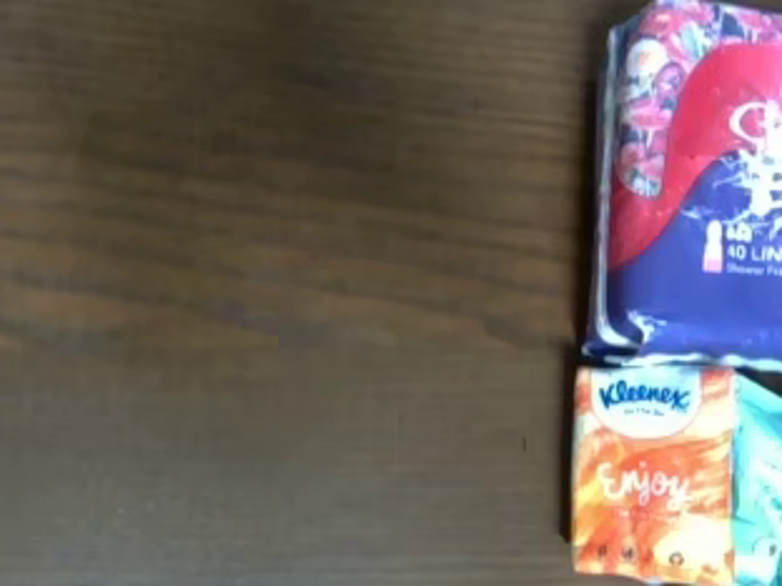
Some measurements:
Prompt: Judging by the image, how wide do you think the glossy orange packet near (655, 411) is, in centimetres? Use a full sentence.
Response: The true width of the glossy orange packet near (655, 411) is 5.1 centimetres.

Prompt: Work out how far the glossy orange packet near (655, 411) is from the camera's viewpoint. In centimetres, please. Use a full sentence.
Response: The distance from the camera to the glossy orange packet near (655, 411) is 28.0 centimetres.

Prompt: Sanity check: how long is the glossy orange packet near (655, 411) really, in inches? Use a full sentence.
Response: From one end to the other, the glossy orange packet near (655, 411) is roughly 2.9 inches.

